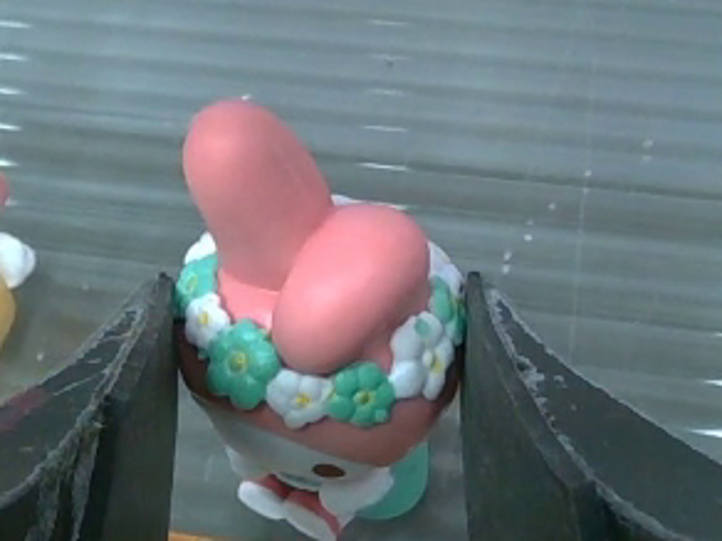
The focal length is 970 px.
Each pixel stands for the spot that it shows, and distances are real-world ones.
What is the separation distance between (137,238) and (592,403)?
14.6 centimetres

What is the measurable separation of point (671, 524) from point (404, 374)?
0.199 feet

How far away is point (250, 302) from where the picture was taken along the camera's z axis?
0.414ft

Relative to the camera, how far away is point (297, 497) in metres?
0.15

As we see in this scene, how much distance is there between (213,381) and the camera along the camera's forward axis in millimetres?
130

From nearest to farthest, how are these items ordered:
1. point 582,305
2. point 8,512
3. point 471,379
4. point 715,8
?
point 8,512, point 471,379, point 582,305, point 715,8

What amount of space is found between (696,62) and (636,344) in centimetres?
7.5

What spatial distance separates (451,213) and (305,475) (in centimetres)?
9.5

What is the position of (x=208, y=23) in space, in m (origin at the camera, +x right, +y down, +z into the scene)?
(-0.040, -0.065, 0.249)

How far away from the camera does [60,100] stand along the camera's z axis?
0.793 feet

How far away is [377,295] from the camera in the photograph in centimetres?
12.0

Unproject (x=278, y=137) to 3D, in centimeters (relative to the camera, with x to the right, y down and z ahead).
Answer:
(-1.0, -1.6, 11.7)

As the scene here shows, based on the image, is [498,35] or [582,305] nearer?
[582,305]

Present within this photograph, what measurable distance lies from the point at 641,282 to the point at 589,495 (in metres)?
0.14

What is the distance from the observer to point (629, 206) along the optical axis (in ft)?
0.71

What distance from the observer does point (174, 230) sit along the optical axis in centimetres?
22.3

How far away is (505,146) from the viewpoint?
0.740 ft

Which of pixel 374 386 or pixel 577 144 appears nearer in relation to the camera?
pixel 374 386

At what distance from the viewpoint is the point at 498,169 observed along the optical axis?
0.22 m

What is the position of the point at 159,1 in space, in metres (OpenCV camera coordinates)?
(-0.054, -0.072, 0.253)

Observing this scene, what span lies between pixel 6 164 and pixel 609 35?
0.15m

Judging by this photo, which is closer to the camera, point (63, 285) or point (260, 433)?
point (260, 433)

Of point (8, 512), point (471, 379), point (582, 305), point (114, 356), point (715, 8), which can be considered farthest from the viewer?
point (715, 8)
